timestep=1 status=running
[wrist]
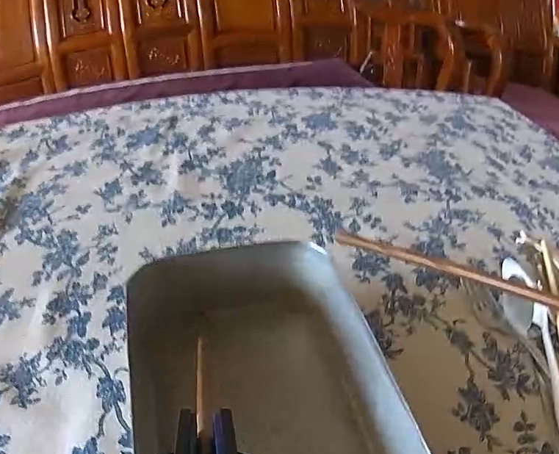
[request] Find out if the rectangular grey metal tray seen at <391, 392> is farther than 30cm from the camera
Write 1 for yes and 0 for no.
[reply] 0
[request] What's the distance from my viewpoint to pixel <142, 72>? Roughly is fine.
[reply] 124cm
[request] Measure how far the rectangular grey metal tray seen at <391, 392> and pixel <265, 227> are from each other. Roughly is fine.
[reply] 22cm
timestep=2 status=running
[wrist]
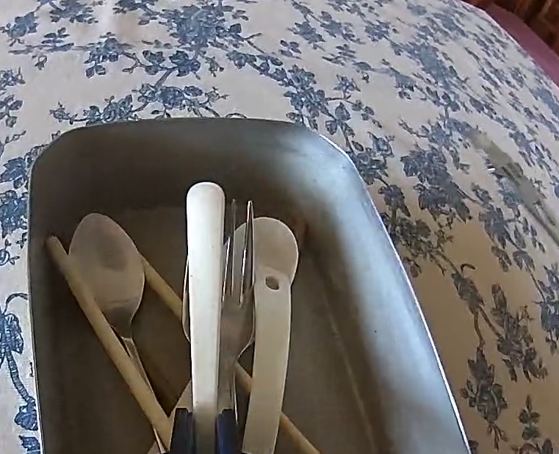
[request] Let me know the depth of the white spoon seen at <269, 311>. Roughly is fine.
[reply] 16cm
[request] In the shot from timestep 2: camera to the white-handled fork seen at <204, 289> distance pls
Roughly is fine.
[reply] 14cm
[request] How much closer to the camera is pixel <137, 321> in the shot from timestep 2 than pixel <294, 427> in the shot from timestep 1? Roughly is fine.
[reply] 6cm
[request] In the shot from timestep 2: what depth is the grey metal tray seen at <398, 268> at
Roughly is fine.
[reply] 16cm
